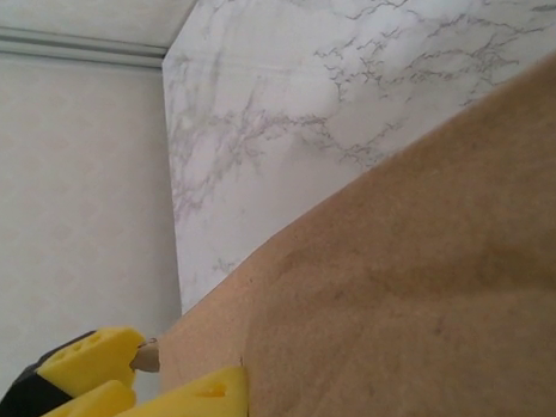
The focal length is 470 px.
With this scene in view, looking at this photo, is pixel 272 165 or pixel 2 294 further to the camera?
pixel 2 294

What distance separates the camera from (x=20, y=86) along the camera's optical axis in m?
0.668

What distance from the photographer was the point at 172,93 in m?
0.681

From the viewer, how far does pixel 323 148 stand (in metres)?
0.352

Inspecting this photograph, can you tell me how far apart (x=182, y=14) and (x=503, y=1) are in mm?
528

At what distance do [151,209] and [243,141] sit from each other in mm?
309

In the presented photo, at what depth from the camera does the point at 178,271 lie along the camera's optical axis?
72.7cm

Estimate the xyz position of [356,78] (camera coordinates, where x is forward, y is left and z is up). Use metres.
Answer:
(0.316, -0.052, 0.086)

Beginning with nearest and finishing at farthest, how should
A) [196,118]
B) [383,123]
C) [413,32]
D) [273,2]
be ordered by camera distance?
[413,32] → [383,123] → [273,2] → [196,118]

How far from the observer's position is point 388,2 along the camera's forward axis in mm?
288

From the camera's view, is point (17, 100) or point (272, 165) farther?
point (17, 100)

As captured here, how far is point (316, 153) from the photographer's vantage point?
0.360 metres

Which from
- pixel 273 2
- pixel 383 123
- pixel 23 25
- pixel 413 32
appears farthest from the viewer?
pixel 23 25

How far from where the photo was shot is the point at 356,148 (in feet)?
1.046

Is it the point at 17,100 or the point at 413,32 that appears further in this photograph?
the point at 17,100

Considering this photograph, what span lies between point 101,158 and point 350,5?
0.505m

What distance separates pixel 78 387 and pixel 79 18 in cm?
55.8

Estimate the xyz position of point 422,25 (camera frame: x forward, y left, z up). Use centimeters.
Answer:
(26.5, -8.0, 10.1)

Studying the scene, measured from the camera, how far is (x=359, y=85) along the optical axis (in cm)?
31.5

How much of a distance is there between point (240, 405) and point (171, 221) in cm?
68.3

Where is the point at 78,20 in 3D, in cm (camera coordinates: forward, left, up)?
(65.4, 28.5, 26.8)

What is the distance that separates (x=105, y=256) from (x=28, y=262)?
0.345ft

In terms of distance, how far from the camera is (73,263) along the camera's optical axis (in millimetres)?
659
